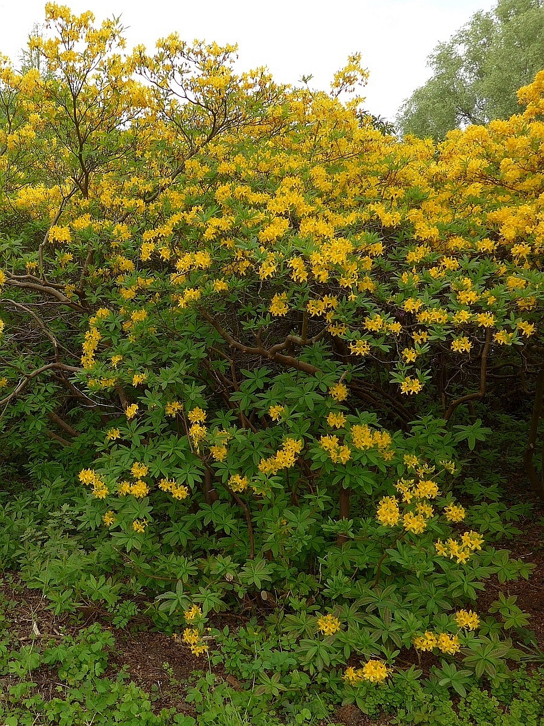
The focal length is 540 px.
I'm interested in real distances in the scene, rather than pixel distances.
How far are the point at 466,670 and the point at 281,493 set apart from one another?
3.64 feet

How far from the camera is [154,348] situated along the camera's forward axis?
2926 mm

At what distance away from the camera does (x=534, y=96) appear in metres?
3.18

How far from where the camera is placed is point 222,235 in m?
2.59

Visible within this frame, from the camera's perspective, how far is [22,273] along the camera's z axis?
3.57m

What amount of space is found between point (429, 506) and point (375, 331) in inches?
33.4

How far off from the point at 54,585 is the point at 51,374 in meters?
1.42

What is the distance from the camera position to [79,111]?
3.35m

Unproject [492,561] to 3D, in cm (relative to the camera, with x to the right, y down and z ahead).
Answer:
(107, 96, 261)

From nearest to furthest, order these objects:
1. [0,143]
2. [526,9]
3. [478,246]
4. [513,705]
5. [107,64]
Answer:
1. [513,705]
2. [478,246]
3. [107,64]
4. [0,143]
5. [526,9]

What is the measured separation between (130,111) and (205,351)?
179cm

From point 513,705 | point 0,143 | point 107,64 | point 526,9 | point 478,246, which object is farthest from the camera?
point 526,9

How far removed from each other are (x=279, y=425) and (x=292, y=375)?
0.29 meters

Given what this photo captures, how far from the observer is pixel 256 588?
280 cm

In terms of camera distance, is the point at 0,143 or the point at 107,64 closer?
the point at 107,64

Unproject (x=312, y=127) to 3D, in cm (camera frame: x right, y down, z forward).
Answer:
(28, -161, 370)

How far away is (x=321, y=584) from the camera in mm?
2707

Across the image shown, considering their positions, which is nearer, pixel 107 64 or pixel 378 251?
pixel 378 251

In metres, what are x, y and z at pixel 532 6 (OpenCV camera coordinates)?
(8.65, -11.83, 17.95)

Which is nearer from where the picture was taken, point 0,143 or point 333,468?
point 333,468

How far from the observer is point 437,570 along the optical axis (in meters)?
2.70

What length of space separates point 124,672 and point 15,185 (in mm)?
3417

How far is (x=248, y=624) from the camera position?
2.63 metres
